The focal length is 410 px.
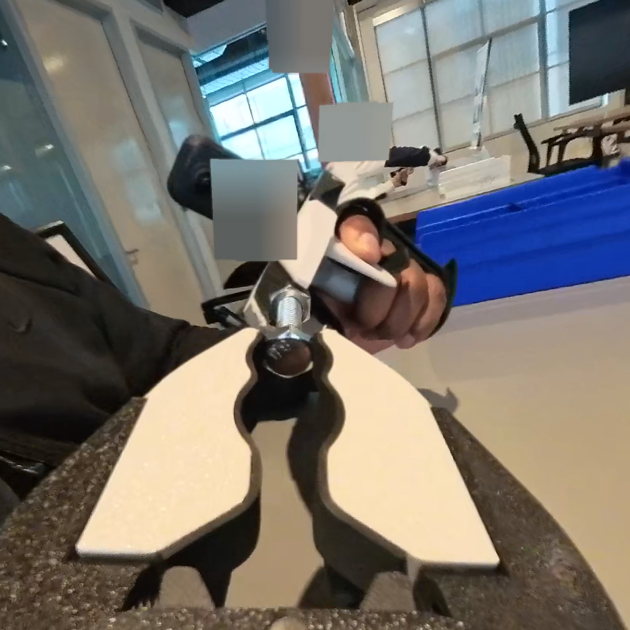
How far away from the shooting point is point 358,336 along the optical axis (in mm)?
273

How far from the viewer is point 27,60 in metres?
2.162

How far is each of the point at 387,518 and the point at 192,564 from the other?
33 mm

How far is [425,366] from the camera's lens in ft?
1.355

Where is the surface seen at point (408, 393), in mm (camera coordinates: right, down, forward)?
(22, 19, 96)

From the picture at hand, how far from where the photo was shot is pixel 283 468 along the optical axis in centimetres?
31.0

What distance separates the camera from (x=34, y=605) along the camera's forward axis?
0.048 m

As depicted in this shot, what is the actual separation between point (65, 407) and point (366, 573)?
27.9 cm

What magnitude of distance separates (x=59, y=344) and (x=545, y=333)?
442 mm

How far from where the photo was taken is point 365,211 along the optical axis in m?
0.221

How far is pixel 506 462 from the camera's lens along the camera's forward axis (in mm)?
264

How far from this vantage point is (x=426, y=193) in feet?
7.427

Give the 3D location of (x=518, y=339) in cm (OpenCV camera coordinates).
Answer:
(20.0, 2.9, 41.6)

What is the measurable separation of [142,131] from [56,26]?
770 millimetres

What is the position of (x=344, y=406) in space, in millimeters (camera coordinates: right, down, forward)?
(6, 21, 90)

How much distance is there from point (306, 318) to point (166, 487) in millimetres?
96

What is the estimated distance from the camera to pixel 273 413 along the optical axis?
1.305 feet

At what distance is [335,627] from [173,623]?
20mm
